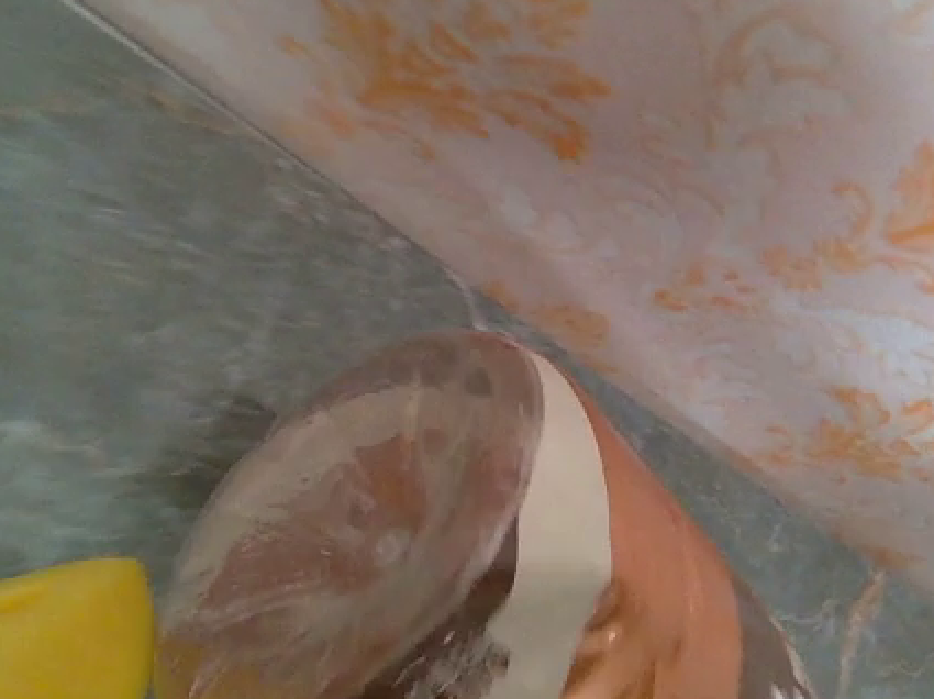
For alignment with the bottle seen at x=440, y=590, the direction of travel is left.
